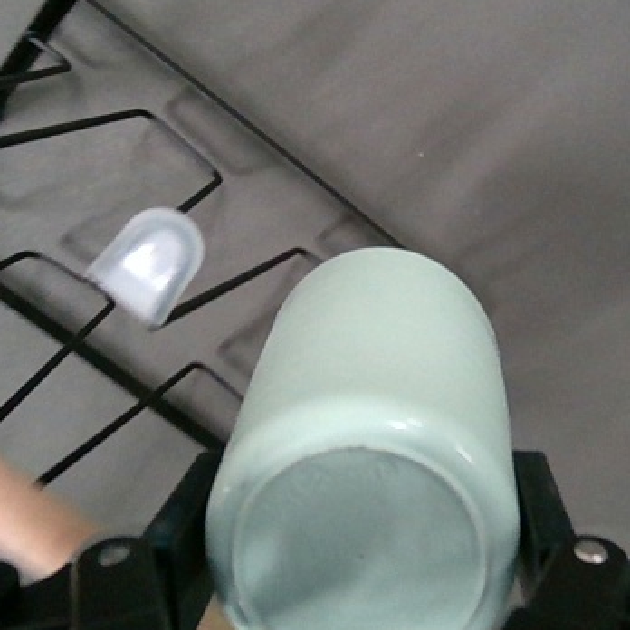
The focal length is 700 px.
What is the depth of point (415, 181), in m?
0.311
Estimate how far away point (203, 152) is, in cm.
30.6
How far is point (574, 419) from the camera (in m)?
0.337
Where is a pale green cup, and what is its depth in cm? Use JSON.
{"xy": [364, 516], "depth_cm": 12.2}
